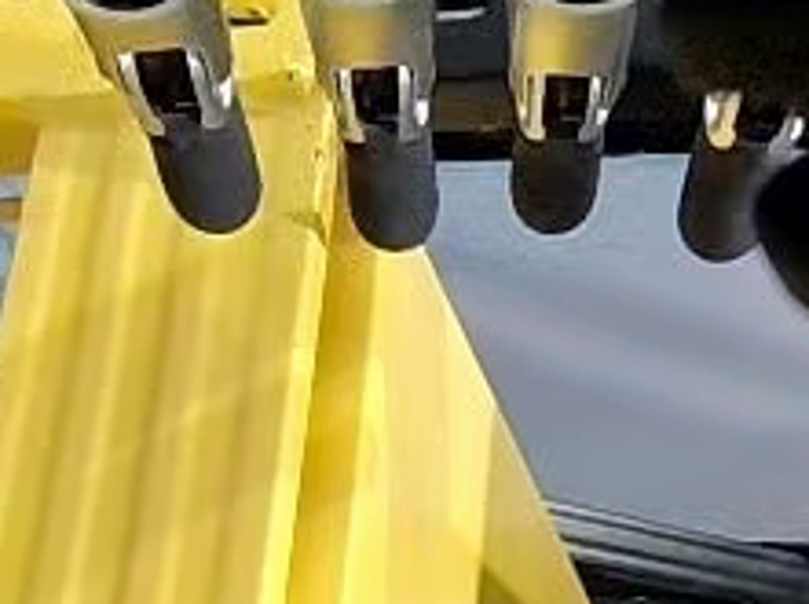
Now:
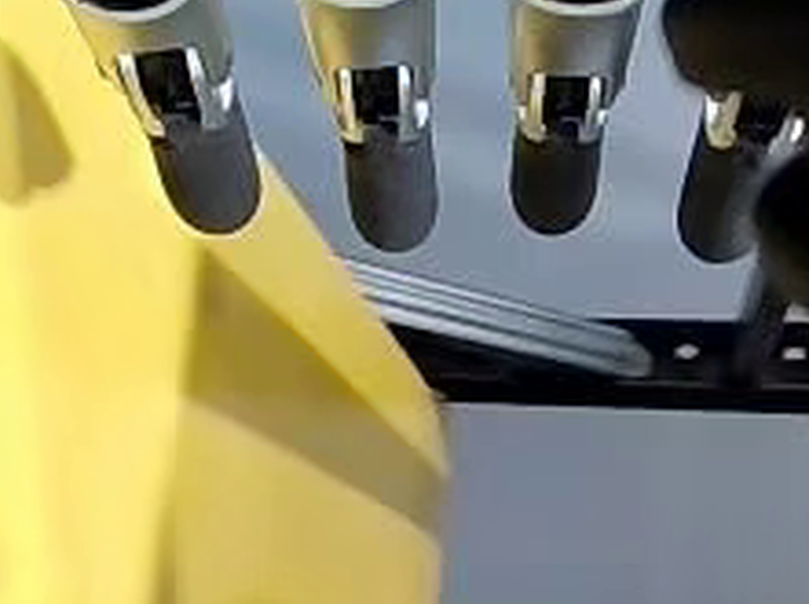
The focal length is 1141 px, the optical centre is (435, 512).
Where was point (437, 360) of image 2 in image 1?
[609, 588]
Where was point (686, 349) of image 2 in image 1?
out of view
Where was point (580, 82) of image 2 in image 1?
on the gripper
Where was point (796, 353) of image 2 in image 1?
out of view
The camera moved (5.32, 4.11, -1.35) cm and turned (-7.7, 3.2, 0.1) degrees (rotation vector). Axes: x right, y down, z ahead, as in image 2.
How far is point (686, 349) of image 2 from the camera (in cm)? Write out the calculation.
In image 1: out of view, so can't triangulate
Depth ≈ 61.8 cm
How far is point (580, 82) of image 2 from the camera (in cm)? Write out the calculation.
In image 1: it moves with the camera, so can't triangulate
Depth ≈ 16.4 cm
